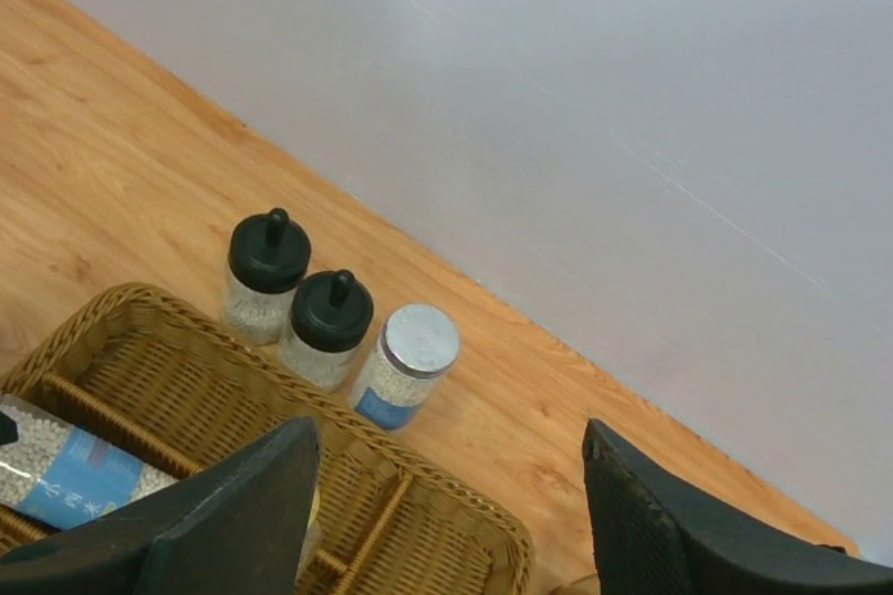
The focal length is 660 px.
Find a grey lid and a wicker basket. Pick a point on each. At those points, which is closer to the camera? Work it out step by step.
Grey lid: at (419, 335), depth: about 47.3 cm
Wicker basket: at (410, 588), depth: about 52.6 cm
Comparison: 47.3 < 52.6
Closer: grey lid
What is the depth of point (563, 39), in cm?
48.9
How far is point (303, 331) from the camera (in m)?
0.50
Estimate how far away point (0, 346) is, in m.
0.51
